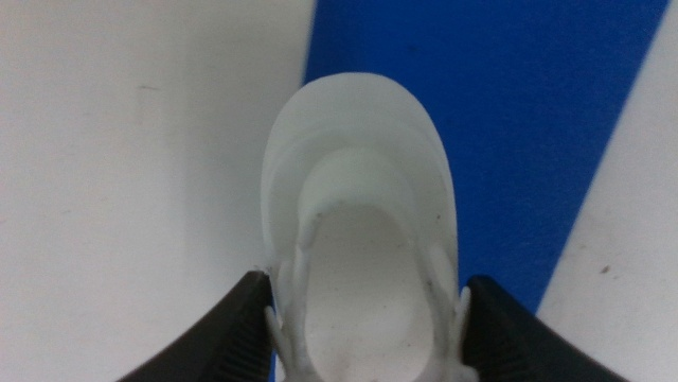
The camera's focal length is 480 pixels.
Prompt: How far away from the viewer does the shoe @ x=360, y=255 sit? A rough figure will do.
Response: Roughly 131 millimetres.

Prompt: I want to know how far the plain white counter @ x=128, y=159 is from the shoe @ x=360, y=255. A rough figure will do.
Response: That's roughly 86 millimetres.

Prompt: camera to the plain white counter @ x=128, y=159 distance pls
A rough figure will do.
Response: Looks like 160 millimetres.

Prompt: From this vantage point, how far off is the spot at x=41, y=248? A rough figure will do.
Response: It's roughly 175 millimetres from the lens.

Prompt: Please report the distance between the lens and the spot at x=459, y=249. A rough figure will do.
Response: Its depth is about 150 millimetres.

